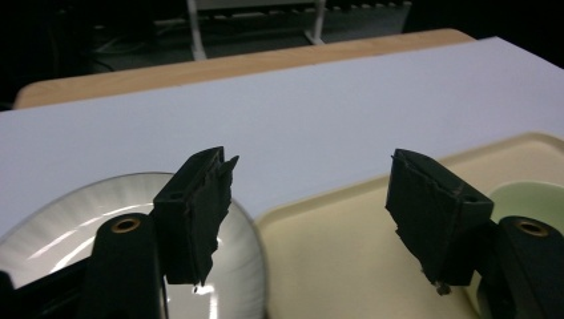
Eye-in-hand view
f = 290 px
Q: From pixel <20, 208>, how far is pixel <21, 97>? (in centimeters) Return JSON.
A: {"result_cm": 21.2}
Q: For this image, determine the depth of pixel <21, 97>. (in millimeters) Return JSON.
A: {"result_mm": 367}
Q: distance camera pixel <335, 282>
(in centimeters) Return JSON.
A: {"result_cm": 20.9}
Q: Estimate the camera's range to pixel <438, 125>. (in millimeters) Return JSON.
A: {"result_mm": 350}
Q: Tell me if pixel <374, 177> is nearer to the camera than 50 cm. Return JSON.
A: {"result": true}
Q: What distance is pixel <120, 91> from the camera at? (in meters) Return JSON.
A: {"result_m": 0.389}
